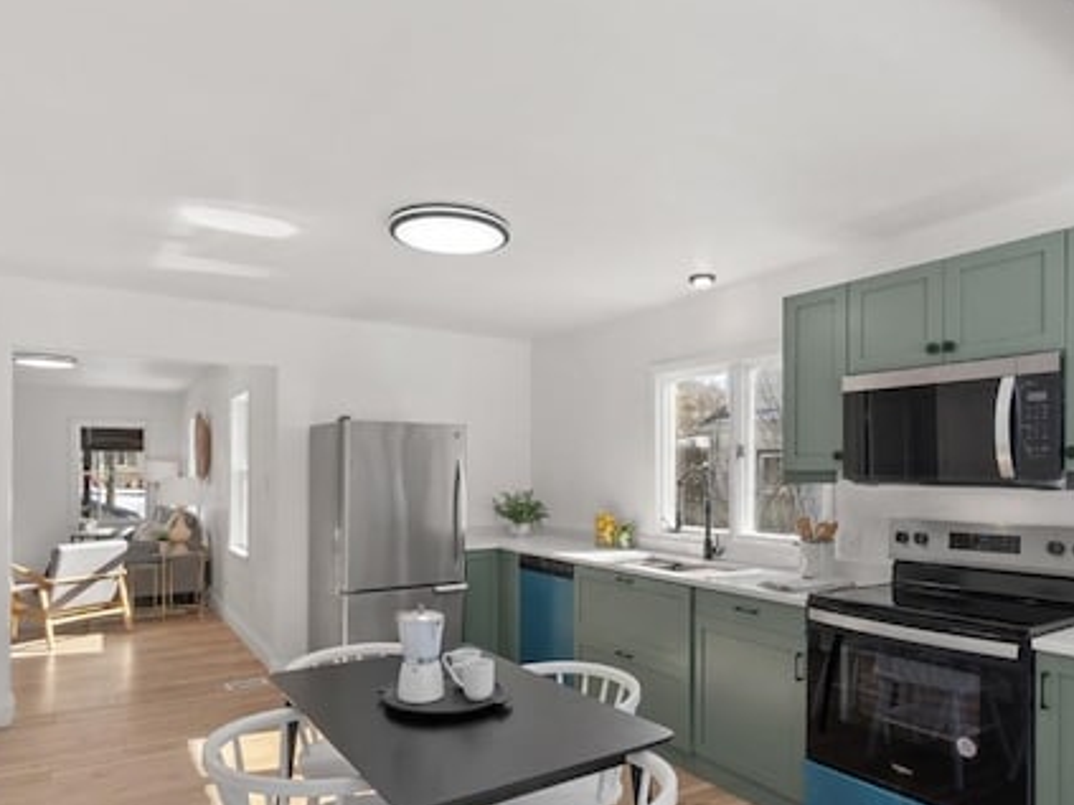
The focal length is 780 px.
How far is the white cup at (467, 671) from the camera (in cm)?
202.7
